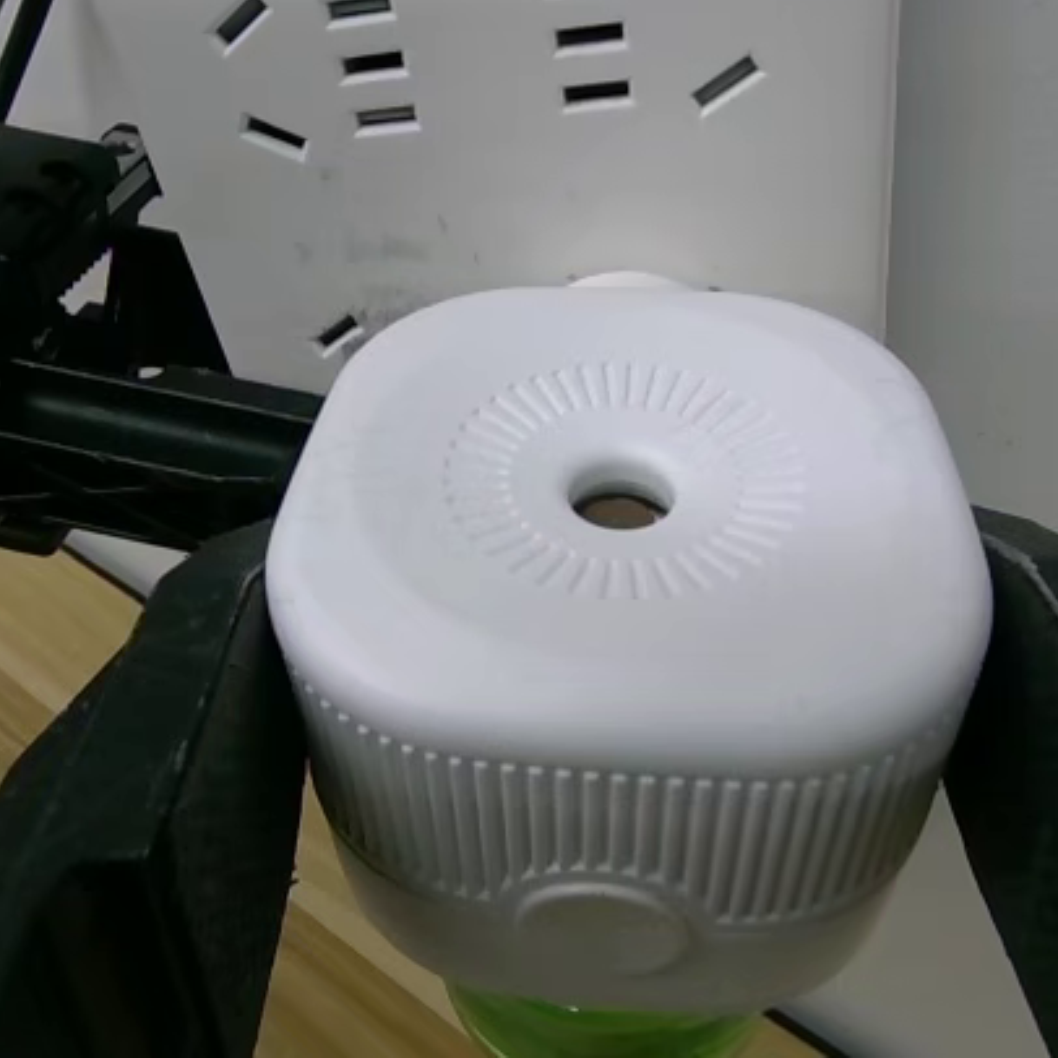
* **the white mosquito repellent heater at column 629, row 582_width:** 5.0 cm
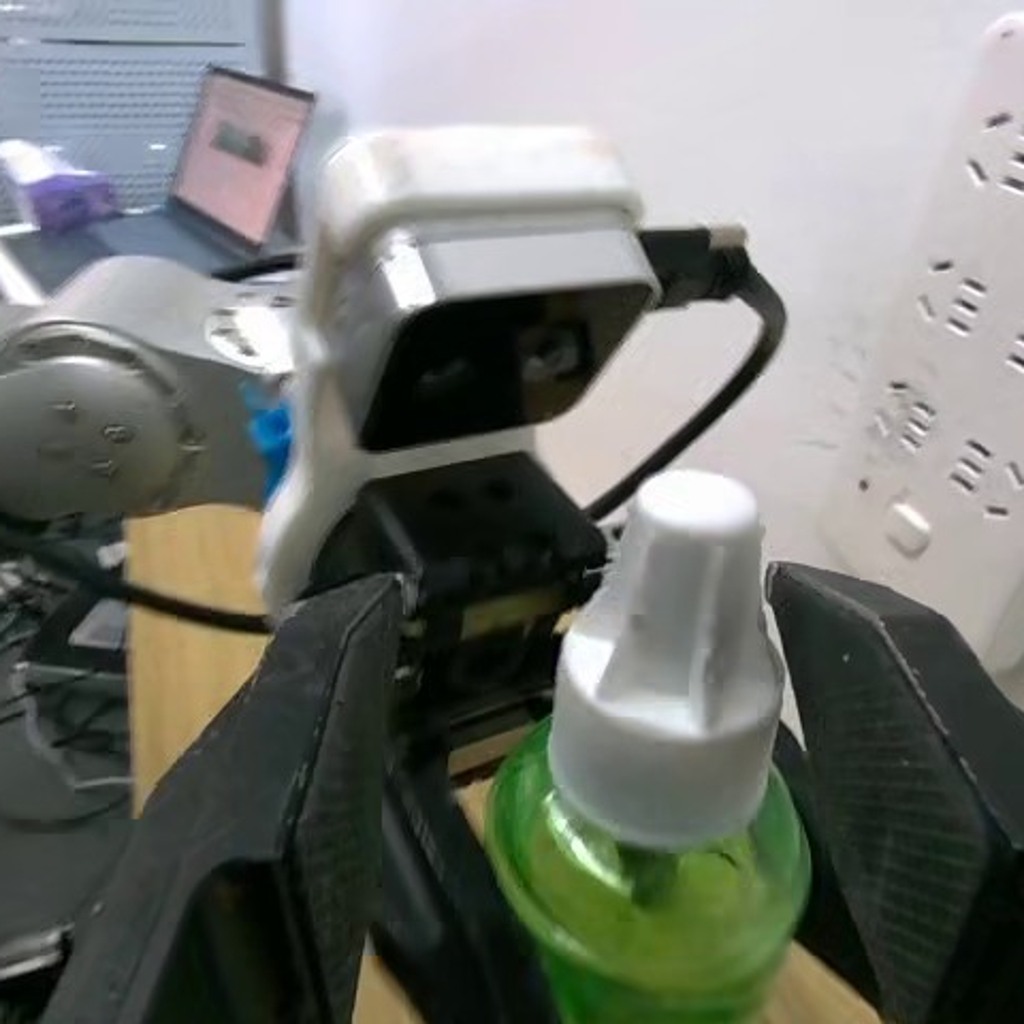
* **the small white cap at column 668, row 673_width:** 2.3 cm
